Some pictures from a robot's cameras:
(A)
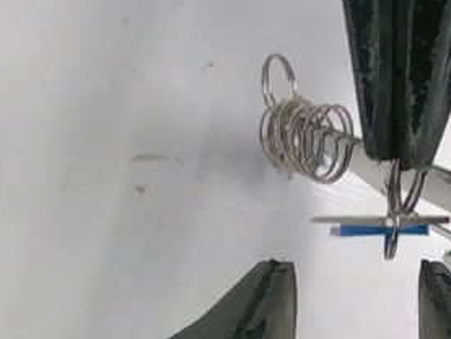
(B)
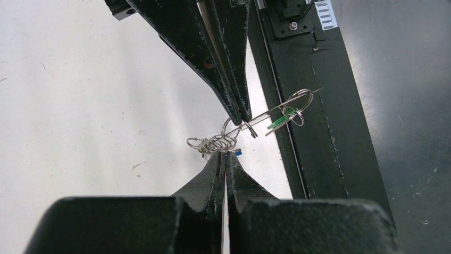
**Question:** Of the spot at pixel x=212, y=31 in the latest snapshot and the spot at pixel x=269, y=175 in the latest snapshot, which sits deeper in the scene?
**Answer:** The spot at pixel x=269, y=175 in the latest snapshot is farther.

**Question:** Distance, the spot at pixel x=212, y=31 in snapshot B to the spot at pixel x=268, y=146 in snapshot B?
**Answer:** roughly 299mm

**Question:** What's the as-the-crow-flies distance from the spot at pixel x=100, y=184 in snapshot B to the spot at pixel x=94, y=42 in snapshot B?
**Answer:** About 240mm.

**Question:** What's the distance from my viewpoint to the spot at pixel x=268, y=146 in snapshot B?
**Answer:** Approximately 381mm.

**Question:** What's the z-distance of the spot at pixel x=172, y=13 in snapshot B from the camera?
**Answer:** The spot at pixel x=172, y=13 in snapshot B sits about 87mm away.

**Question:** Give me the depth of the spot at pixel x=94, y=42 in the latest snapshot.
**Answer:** Estimated at 390mm.

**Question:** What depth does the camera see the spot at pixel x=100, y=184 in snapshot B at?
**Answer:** I'd estimate 371mm.

